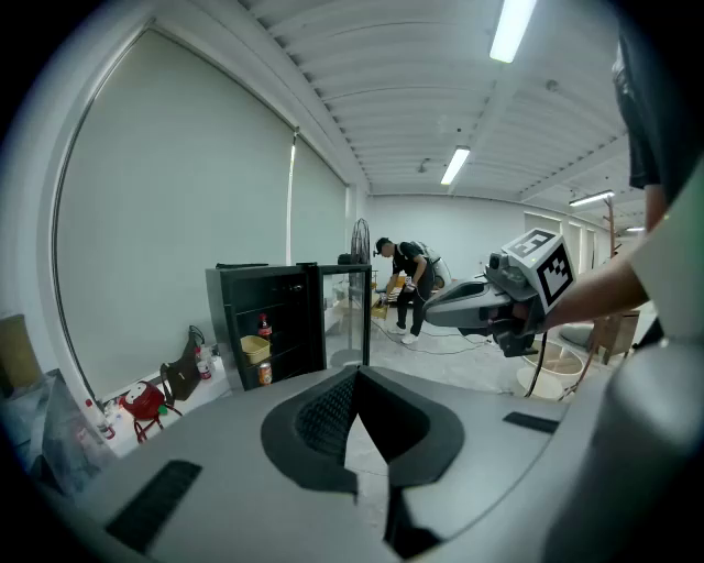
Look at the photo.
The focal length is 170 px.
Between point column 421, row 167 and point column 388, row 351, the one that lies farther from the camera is point column 421, row 167.
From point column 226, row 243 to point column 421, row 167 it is 3.01 metres.
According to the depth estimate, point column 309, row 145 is 1.86 metres from the camera.
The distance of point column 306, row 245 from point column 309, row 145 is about 1.43 metres.
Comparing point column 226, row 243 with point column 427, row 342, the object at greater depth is point column 427, row 342.
